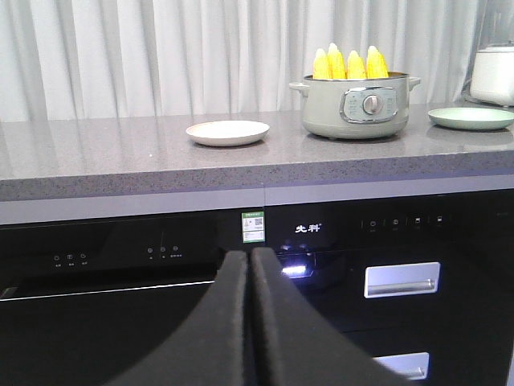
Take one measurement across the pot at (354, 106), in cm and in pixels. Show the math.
Actual size ≈ 23.0 cm
Opposite edges: (302, 108), (408, 104)
Size in the image = √((408 - 302)² + (108 - 104)²) = 106 px
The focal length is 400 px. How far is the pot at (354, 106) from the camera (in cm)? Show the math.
Distance from the camera = focal length × actual size / size in the image = 400 × 23.0 / 106 = 86.8 cm
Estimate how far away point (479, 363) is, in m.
0.964
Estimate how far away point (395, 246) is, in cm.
84.1
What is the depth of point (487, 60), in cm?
125.8
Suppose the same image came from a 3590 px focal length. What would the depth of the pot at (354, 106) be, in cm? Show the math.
Distance from the camera = focal length × actual size / size in the image = 3590 × 23.0 / 106 = 779.0 cm
